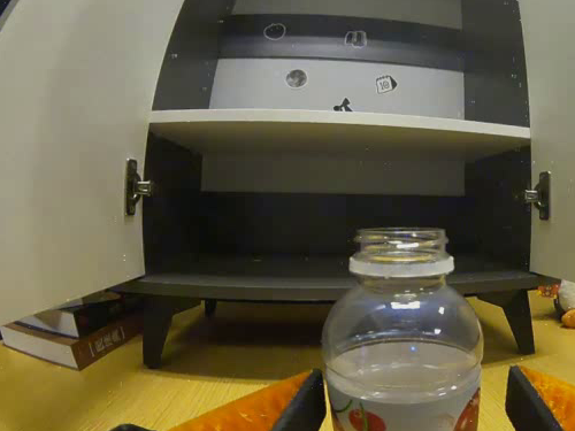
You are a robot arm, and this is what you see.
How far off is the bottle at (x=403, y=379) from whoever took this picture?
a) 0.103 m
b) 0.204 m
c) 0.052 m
a
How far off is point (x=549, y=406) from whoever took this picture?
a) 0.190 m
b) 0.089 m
b
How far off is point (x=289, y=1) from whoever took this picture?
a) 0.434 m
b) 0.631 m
b
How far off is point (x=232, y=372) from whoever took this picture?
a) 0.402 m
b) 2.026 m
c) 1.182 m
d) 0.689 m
a
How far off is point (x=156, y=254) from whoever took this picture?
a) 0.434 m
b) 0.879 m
a
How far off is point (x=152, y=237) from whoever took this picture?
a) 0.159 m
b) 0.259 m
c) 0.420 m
c
